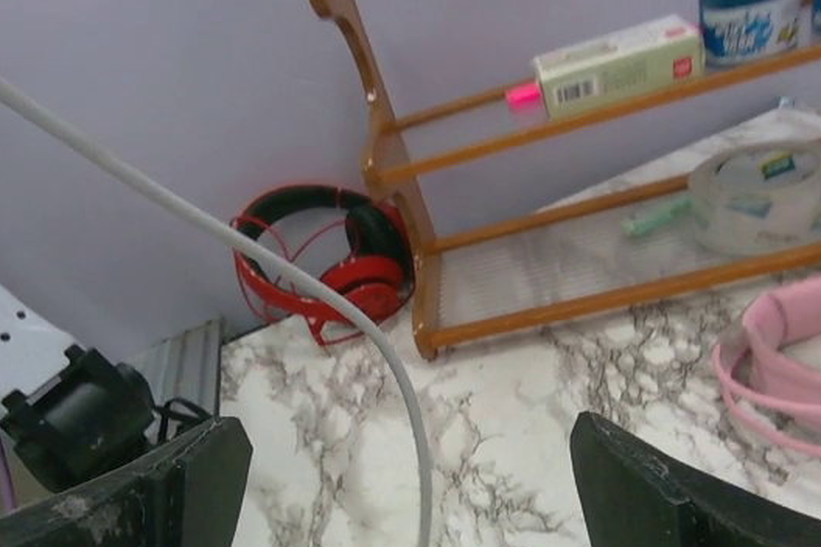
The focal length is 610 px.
With respect to the wooden rack located at (392,173), is the pink headphones located at (796,313) on the right or the left as seen in the photo?
Right.

Ignoring left and right, is the wooden rack located at (392,173) up or down from the pink headphones located at (796,313) in the picture?
Up.

